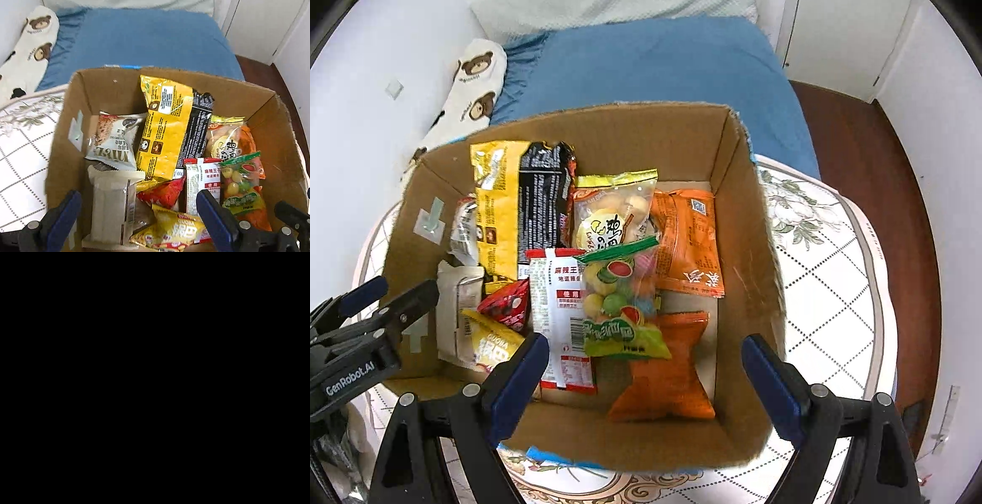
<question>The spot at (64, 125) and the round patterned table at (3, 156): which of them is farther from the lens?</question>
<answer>the round patterned table at (3, 156)</answer>
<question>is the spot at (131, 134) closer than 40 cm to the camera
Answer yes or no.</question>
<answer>yes</answer>
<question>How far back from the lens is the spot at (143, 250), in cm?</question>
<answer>16.8 cm</answer>
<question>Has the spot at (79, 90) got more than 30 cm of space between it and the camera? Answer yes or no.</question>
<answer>no</answer>
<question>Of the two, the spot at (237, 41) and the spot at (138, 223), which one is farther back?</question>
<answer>the spot at (237, 41)</answer>
